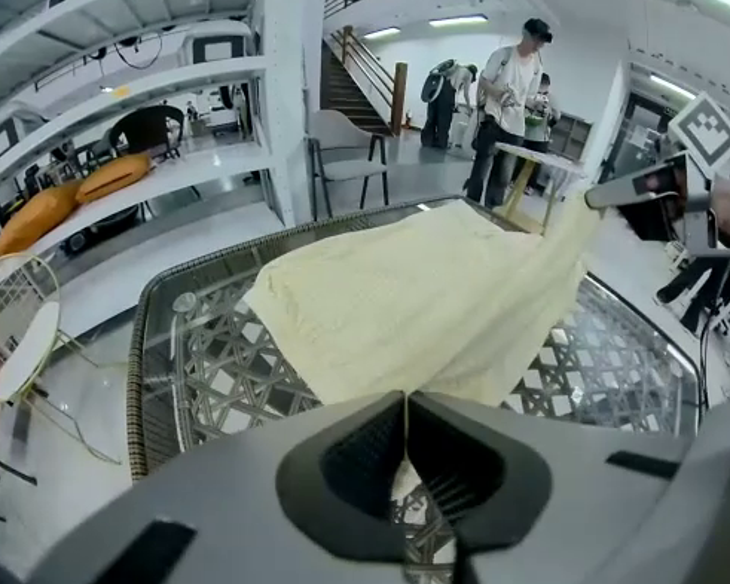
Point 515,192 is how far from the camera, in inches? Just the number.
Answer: 45
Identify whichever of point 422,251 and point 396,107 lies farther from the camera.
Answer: point 396,107
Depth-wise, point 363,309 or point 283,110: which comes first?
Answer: point 363,309
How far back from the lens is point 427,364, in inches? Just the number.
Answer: 6
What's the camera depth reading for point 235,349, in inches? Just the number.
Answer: 7
